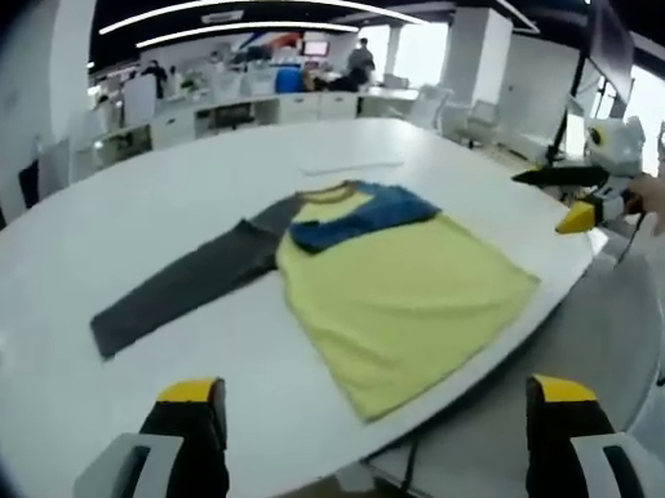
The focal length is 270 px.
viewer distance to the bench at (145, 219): 497 millimeters
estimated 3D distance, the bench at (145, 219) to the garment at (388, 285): 521 millimeters
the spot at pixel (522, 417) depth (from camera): 202 millimeters
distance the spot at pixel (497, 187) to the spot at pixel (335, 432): 767 millimeters
